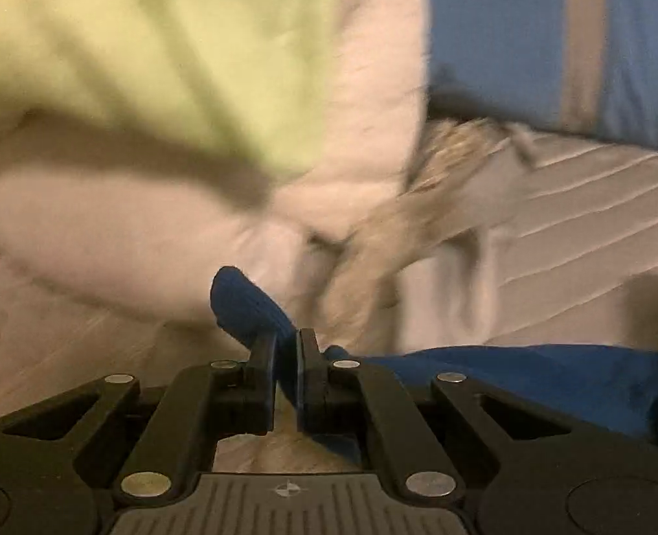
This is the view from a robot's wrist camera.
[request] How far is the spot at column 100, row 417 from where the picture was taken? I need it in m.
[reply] 0.074 m
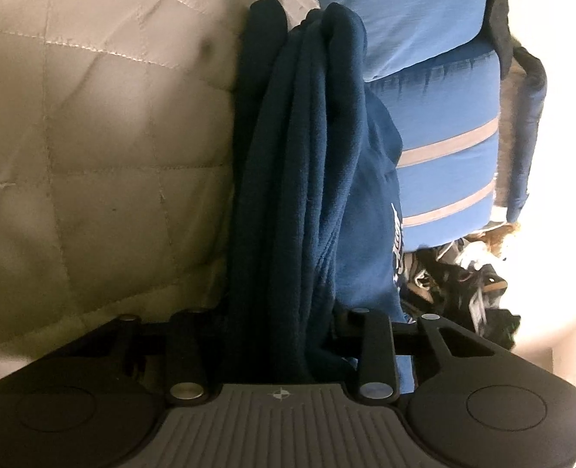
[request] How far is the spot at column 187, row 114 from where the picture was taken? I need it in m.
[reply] 0.119 m
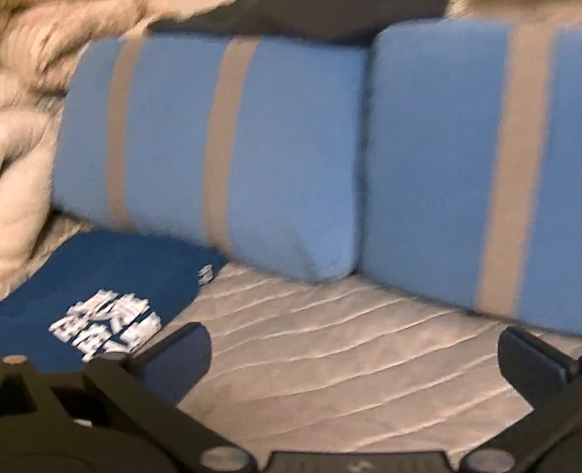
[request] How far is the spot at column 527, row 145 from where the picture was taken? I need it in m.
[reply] 0.418 m
